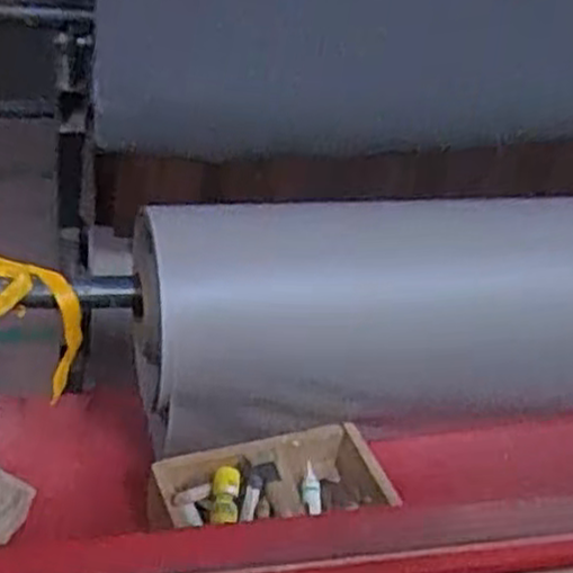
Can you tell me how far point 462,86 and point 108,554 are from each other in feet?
2.278

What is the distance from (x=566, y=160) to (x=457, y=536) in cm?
68.7

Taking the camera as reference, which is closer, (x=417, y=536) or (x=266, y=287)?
(x=417, y=536)

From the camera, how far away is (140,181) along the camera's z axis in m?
1.324

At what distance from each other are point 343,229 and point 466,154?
35.3 cm

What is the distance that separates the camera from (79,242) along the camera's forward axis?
151.8 cm

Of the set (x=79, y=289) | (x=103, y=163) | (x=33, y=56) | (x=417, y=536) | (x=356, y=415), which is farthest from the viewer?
(x=103, y=163)

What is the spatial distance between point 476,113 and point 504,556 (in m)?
0.611

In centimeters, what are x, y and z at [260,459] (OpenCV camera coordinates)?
(-2.6, 17.5, 86.1)

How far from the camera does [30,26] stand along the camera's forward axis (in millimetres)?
1033

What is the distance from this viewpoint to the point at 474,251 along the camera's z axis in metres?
0.898

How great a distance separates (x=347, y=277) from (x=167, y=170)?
1.700 feet

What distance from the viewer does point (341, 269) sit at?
0.846 metres

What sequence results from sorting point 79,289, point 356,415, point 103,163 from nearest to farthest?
1. point 79,289
2. point 356,415
3. point 103,163

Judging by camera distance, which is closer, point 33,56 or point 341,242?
point 341,242

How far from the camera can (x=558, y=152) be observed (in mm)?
1136

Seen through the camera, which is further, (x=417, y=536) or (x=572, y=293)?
(x=572, y=293)

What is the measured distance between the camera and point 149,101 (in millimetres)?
991

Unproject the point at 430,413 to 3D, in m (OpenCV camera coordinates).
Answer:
(0.155, 0.138, 0.944)

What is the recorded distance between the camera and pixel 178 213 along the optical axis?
829 millimetres

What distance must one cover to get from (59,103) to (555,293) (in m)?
0.637

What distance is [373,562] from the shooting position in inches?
22.05

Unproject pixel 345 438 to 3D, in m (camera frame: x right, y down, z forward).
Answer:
(0.062, 0.161, 0.913)
